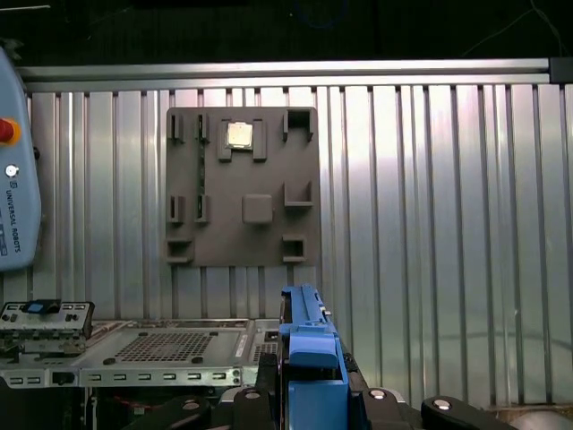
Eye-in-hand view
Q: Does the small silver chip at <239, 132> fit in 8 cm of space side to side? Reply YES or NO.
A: YES
